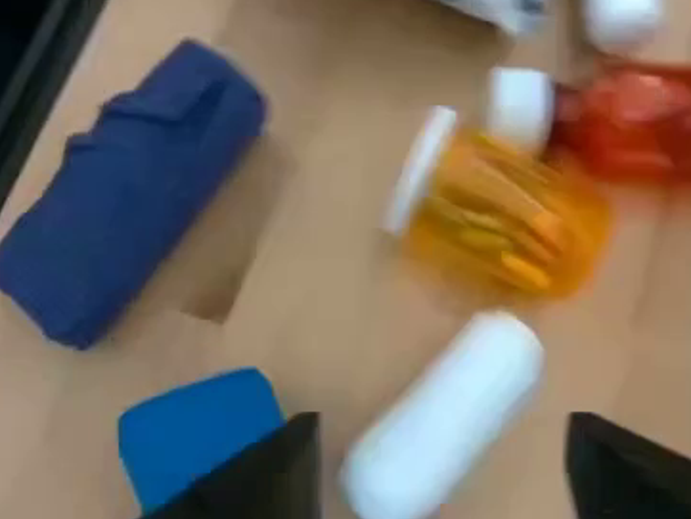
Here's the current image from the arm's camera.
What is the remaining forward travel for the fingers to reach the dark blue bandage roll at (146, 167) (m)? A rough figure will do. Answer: 0.09 m more.
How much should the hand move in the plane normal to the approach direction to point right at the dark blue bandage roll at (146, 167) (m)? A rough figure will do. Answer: The gripper should go 0.08 m left and 0.04 m up.
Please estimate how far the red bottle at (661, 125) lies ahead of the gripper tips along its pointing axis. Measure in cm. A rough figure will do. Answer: 12 cm ahead.
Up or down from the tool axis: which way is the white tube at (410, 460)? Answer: For pointing at the white tube at (410, 460), the required vertical shift in gripper coordinates is down.
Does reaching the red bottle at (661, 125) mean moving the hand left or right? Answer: The answer is right.
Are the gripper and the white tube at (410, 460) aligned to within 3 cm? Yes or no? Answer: no
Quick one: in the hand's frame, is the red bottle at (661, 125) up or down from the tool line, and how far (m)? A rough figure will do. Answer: The up/down move of the end effector in its own frame that lines it up with the red bottle at (661, 125) is 0.05 m up.
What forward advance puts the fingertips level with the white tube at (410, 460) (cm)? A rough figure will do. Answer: I'd say 6 cm.
